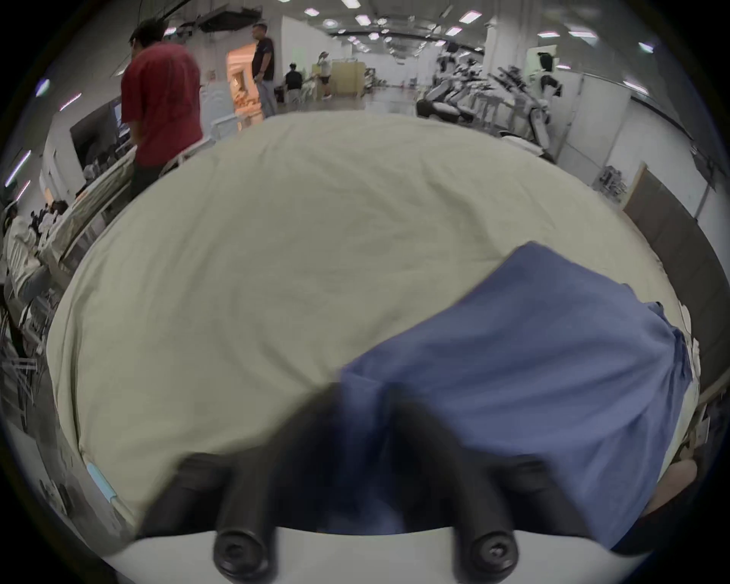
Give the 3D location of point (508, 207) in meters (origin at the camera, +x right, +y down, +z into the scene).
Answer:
(0.204, -0.122, 0.249)

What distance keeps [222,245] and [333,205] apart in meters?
0.12

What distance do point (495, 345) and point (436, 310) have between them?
0.06 metres

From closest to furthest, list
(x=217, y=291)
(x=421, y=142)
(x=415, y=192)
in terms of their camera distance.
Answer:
(x=217, y=291) < (x=415, y=192) < (x=421, y=142)

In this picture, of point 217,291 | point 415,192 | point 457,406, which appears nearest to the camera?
point 457,406

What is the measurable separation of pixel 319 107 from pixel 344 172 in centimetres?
541.1

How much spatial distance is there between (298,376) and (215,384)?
58 millimetres

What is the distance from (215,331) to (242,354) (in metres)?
0.03

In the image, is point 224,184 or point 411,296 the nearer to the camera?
point 411,296

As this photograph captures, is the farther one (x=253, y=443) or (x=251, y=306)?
(x=251, y=306)

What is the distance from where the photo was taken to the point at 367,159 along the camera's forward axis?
0.30 meters

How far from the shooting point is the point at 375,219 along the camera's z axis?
206 millimetres

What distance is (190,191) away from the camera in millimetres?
270

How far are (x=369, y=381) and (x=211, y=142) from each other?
131.8 centimetres

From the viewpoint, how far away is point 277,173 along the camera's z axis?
27.5cm

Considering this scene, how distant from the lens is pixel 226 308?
141 millimetres

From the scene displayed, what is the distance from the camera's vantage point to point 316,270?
0.16 meters

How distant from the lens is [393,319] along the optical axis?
0.463 ft

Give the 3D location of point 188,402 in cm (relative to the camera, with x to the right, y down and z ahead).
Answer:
(-11.6, 7.2, 9.8)

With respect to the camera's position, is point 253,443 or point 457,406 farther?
point 457,406

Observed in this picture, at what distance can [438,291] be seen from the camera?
0.15 meters

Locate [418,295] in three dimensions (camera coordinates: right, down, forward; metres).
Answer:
(0.038, 0.002, 0.153)

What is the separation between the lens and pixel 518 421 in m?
0.11
